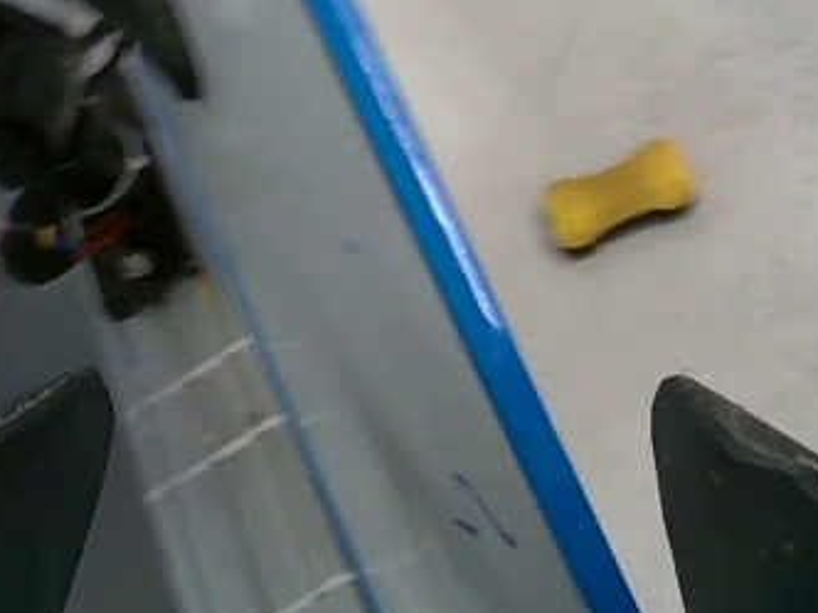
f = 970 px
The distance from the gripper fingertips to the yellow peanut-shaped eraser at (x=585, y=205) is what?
35 cm
